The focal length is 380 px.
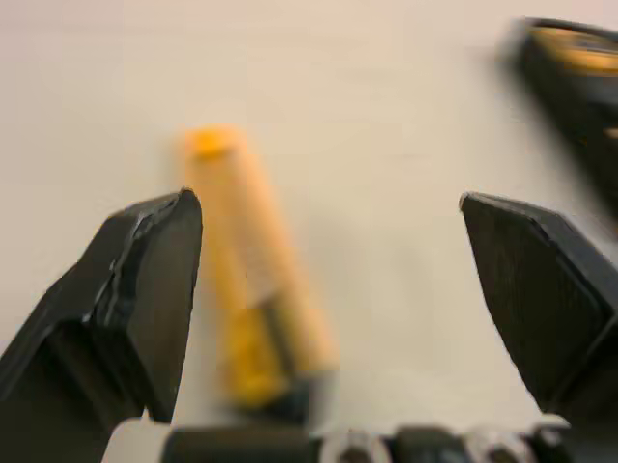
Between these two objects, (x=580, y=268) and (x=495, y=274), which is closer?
(x=580, y=268)

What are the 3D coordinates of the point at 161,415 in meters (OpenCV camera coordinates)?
(-0.026, 0.033, 0.067)

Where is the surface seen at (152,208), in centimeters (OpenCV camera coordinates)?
(-3.0, -0.4, 7.3)

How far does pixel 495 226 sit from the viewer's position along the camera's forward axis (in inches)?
3.19

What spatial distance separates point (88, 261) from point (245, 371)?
0.238 ft

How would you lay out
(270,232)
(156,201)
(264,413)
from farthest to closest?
1. (270,232)
2. (264,413)
3. (156,201)

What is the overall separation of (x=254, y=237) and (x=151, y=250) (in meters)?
0.09

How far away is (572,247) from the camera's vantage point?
0.06 m

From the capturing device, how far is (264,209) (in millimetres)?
161

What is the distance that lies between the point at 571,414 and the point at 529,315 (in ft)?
0.06

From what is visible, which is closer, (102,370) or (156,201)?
(102,370)

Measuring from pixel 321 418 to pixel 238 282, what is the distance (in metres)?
0.05

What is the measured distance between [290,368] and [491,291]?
0.07 metres

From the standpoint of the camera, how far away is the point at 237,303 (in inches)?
5.29

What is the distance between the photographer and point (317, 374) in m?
0.12

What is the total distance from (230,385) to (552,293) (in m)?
0.09

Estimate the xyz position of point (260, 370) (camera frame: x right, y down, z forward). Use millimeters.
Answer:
(-16, 44, 120)

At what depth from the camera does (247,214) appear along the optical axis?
158mm

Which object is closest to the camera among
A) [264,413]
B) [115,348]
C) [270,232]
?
[115,348]

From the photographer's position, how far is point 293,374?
120 mm

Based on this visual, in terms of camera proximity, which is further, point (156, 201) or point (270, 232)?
point (270, 232)

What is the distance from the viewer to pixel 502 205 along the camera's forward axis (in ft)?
0.26

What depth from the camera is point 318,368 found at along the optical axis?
0.12 metres
